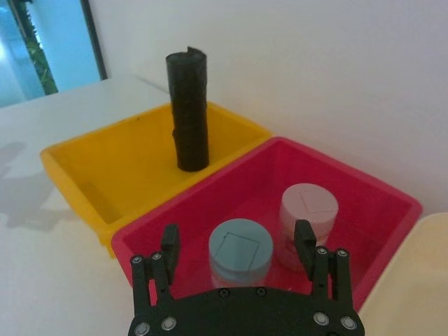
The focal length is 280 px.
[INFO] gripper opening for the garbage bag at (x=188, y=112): 41 millimeters
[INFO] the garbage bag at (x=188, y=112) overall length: 159 millimeters
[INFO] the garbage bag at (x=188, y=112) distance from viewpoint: 327 millimeters
